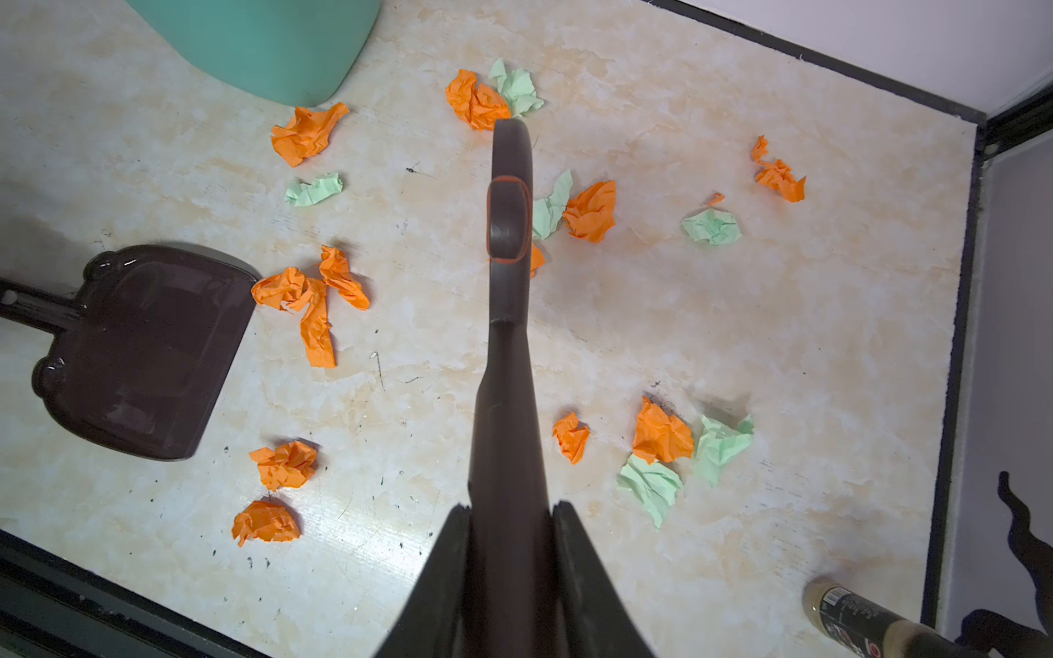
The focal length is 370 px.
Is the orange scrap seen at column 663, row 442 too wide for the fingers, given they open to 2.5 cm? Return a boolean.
True
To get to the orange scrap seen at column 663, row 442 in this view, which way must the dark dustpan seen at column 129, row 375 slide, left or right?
Right
